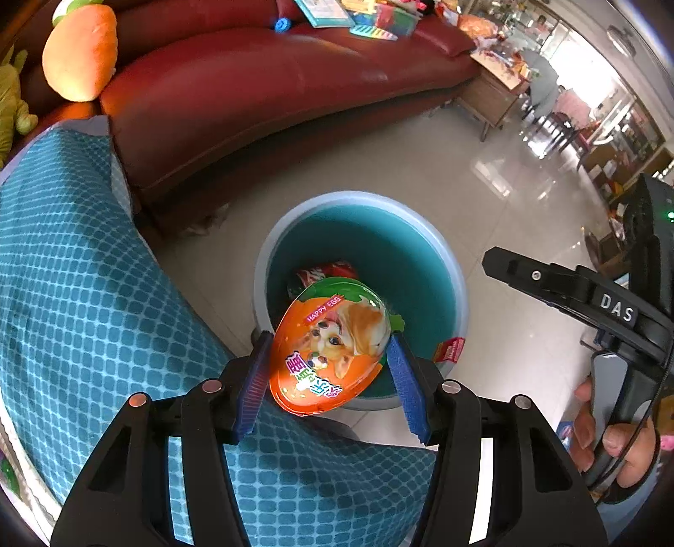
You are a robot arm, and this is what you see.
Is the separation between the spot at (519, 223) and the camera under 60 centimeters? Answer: no
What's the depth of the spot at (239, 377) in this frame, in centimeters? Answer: 8.2
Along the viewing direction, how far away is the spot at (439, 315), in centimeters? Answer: 29.7
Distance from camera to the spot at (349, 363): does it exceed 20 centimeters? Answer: no
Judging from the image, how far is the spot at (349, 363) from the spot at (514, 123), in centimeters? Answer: 310.0
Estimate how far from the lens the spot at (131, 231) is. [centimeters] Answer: 21.1
